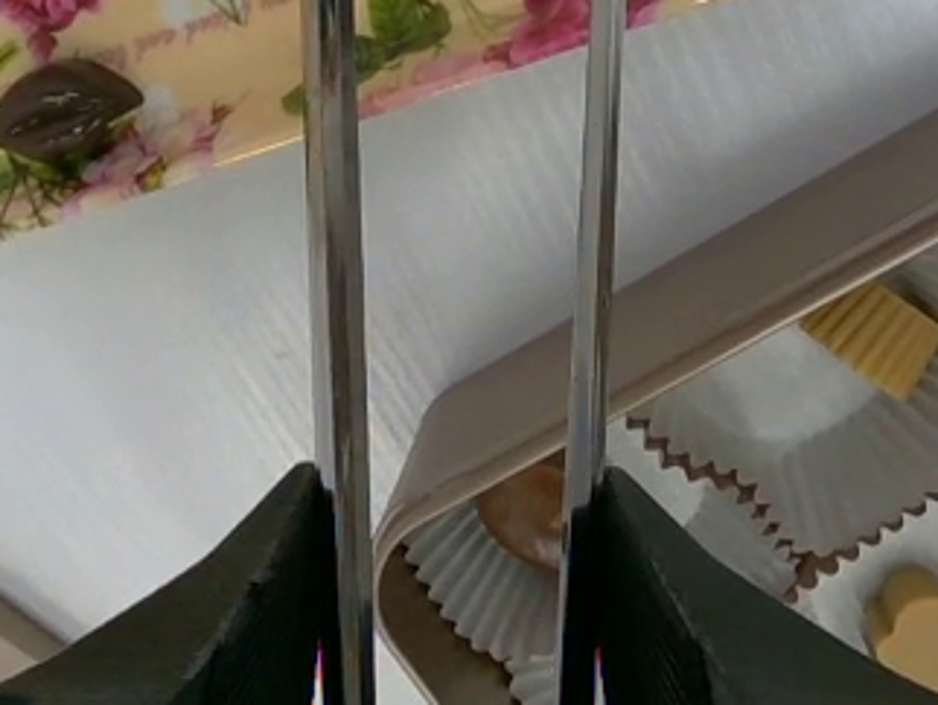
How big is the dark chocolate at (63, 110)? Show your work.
True span ≈ 2.4 cm
Edges: (30, 159), (98, 61)
Apparent span = sqrt((98 - 30)^2 + (159 - 61)^2) = 119 px
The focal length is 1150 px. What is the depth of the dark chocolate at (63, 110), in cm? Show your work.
Depth = focal length * true span / apparent span = 1150 * 2.4 / 119 = 23.2 cm
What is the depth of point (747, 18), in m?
0.220
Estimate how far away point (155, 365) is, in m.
0.261
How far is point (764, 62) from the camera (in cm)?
22.2
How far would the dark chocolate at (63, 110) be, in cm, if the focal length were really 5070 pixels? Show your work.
Depth = focal length * true span / apparent span = 5070 * 2.4 / 119 = 102.3 cm
